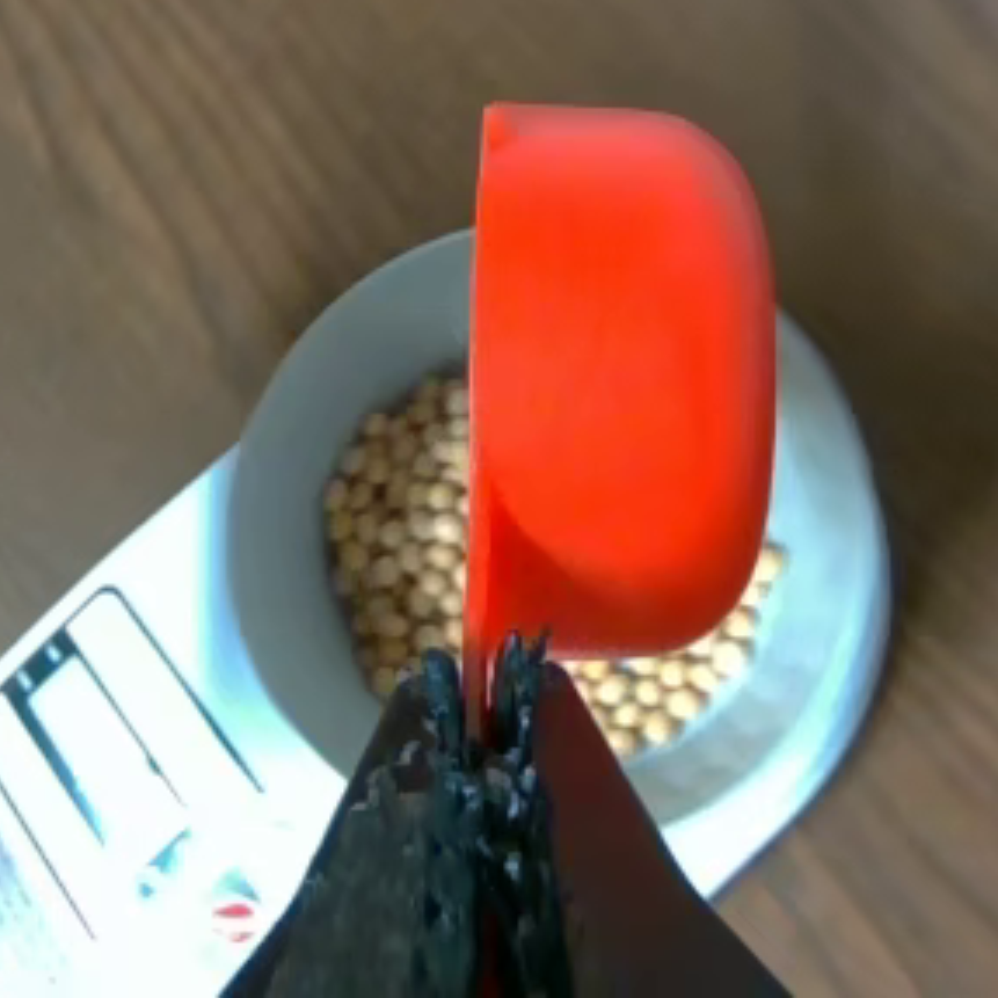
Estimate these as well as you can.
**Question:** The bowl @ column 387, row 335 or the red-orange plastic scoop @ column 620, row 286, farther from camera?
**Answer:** the bowl

